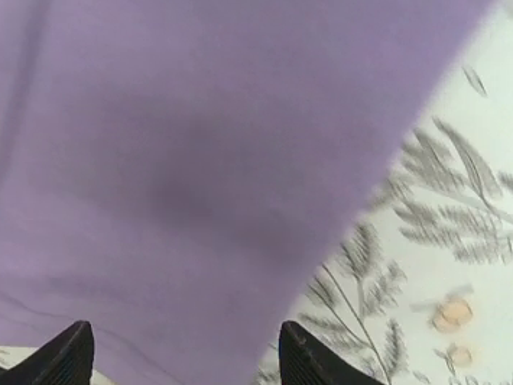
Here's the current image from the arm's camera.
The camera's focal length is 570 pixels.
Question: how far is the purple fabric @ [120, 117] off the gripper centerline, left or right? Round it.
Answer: Looks like 2 centimetres left.

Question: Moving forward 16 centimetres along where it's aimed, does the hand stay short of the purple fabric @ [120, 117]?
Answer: no

